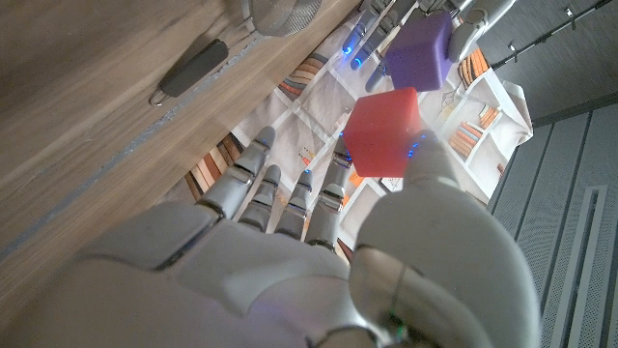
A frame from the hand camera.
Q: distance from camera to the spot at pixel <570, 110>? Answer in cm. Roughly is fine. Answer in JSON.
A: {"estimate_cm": 162}
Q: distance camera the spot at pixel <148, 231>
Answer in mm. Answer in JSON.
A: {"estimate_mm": 60}
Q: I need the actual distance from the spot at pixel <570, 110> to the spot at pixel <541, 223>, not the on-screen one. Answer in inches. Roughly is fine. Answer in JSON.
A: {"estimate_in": 36}
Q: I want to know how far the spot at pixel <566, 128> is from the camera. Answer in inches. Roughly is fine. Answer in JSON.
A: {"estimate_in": 64}
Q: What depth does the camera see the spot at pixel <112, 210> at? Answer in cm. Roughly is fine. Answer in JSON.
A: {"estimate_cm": 36}
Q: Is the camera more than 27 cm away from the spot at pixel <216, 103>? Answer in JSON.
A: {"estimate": true}
